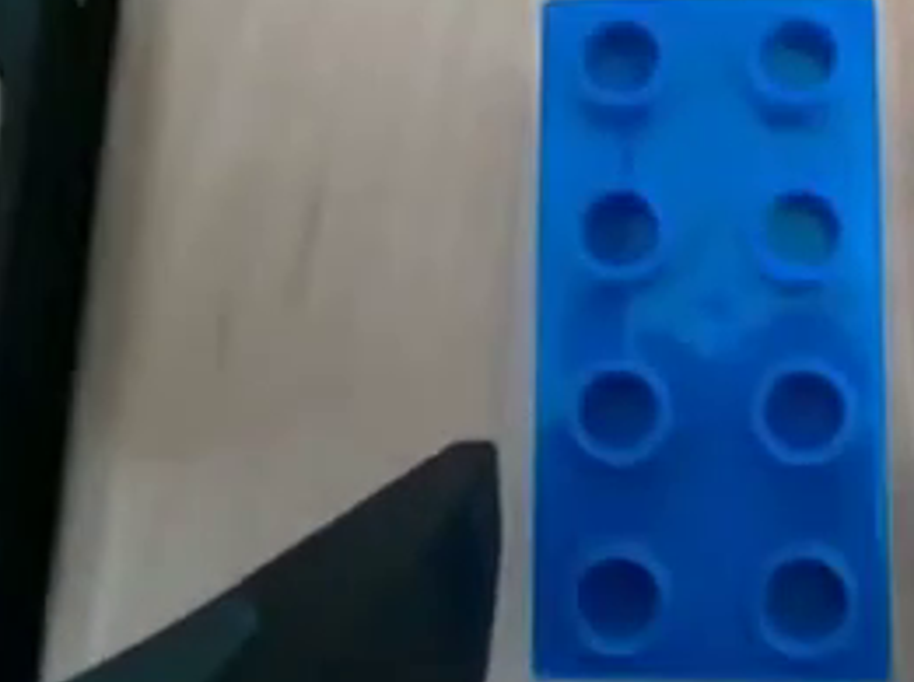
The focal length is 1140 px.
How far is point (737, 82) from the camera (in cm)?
10.2
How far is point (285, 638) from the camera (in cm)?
6.9
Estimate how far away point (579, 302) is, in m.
0.100
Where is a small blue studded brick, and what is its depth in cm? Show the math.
Location: (712, 337)
Edges: (537, 337), (884, 337)
Apparent size = 884 − 537 = 347 px
Physical size ≈ 3.0 cm
Depth = focal length × physical size / apparent size = 1140 × 3.0 / 347 = 9.9 cm
